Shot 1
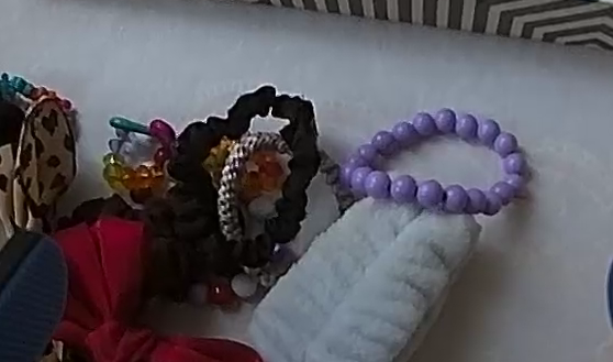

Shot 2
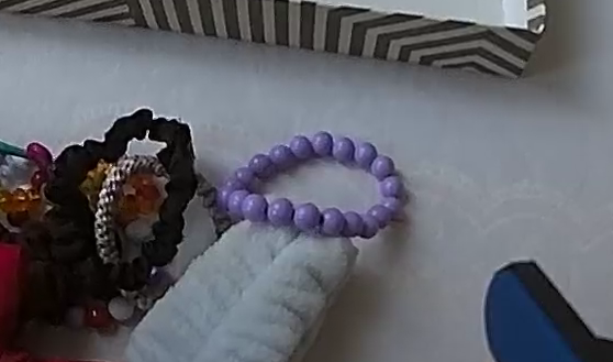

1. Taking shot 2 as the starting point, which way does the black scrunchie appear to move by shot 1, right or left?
Right
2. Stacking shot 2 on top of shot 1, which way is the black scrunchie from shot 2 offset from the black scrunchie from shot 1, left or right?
Left
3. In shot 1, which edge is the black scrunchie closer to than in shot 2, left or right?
Right
